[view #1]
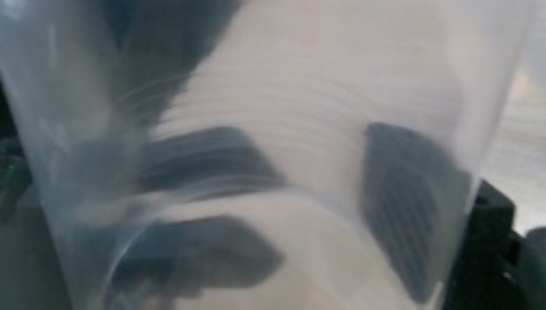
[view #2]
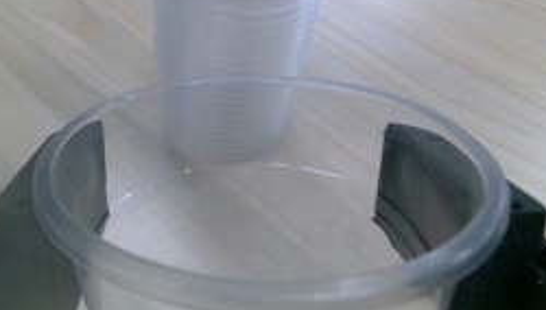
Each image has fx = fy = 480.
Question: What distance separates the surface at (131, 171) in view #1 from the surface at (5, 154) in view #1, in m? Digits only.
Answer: 0.14

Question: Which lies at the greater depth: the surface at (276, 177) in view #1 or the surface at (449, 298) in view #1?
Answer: surface at (449, 298) in view #1

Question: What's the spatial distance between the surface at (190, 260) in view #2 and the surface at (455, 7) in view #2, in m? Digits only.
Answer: 0.29

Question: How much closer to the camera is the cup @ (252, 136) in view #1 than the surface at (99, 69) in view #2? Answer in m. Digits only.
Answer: 0.21

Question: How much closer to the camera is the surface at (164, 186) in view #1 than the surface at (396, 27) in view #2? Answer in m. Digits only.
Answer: 0.28

